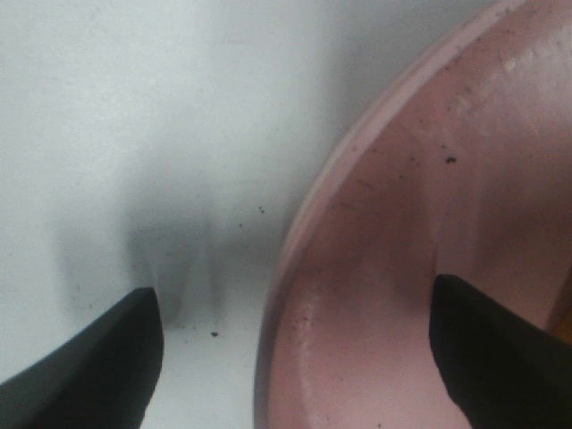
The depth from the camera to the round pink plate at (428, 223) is 0.119 m.
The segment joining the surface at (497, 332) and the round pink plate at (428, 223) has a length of 0.035 m.
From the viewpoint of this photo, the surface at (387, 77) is 0.109 m away.
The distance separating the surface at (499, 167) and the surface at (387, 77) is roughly 0.038 m.
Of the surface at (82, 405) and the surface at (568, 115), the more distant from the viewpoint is the surface at (568, 115).
